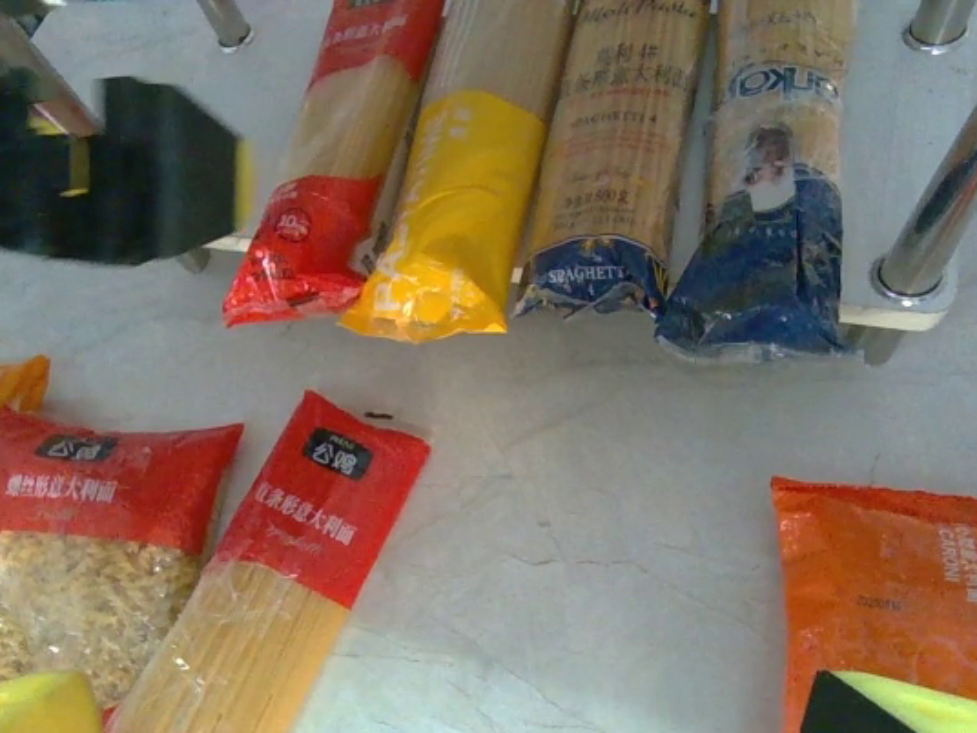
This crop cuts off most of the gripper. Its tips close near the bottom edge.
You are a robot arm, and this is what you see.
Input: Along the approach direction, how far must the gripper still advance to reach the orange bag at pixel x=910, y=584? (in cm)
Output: 17.2 cm.
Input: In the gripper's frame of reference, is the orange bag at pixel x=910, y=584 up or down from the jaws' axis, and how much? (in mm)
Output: 112 mm down.
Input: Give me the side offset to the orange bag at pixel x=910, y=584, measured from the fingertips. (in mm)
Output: 193 mm right.
